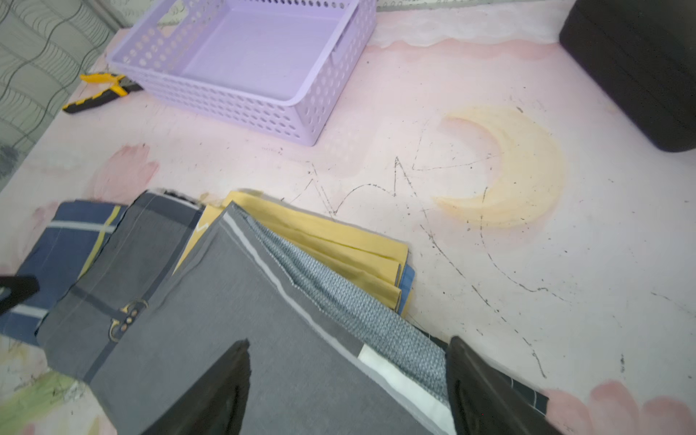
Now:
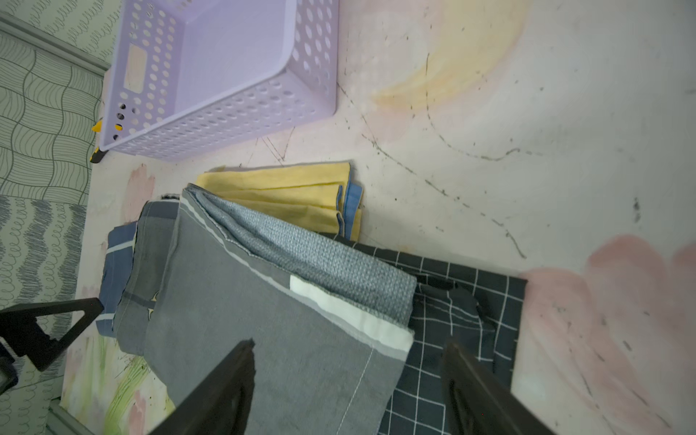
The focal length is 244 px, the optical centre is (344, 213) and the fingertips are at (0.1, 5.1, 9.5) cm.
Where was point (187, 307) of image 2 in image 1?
[191, 336]
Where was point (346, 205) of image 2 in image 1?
[401, 284]
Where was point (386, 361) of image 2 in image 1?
out of view
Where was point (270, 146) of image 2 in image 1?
[322, 195]
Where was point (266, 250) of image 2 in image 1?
[333, 308]
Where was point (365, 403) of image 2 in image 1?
out of view
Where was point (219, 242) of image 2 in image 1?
[271, 281]
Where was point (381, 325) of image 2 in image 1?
[449, 417]
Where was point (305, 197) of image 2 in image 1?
[360, 261]
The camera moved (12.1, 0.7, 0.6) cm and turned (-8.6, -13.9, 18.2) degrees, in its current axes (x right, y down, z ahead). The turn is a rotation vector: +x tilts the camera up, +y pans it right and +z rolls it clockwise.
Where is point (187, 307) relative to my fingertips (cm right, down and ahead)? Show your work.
In image 1: (191, 336)
Lens distortion: small
Without the rotation = (191, 336) rotated by (8.6, 13.9, -18.2) degrees = (302, 311)
Shift in x = 302 − 187 = 115 px
Pixels from centre = 302 − 344 = -42 px
Depth = (focal length × move right − pixels from centre × move ahead) ÷ shift = (244 × 12.1 − (-42) × 0.6) ÷ 115 = (2952.4 − (-25.2)) ÷ 115 = 2977.6 ÷ 115 = 25.9 cm
Right of the camera ≈ -16.6 cm
Down from the camera ≈ 9.3 cm
Offset = (right, down, depth) − fingertips = (-16.6, 9.3, 25.9) − (0.1, 5.1, 9.5) = (-16.7, 4.2, 16.4) cm
Would the fingertips close on that exact spot? no
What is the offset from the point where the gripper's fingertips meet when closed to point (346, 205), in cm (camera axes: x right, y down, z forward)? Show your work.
In image 1: (401, 284)
Lens distortion: small
Without the rotation = (401, 284) rotated by (8.6, 13.9, -18.2) degrees = (481, 219)
Shift in x = 481 − 346 = 135 px
Pixels from centre = 481 − 344 = 137 px
Depth = (focal length × move right − pixels from centre × move ahead) ÷ shift = (244 × 12.1 − 137 × 0.6) ÷ 135 = (2952.4 − 82.2) ÷ 135 = 2870.2 ÷ 135 = 21.3 cm
Right of the camera = (x − centre x) × depth ÷ focal length = (346 − 344) × 21.3 ÷ 244 = 0.2 cm
Down from the camera = (y − centre y) × depth ÷ focal length = (205 − 213) × 21.3 ÷ 244 = -0.7 cm
Offset = (right, down, depth) − fingertips = (0.2, -0.7, 21.3) − (0.1, 5.1, 9.5) = (0.1, -5.8, 11.8) cm
Would the fingertips close on that exact spot? no
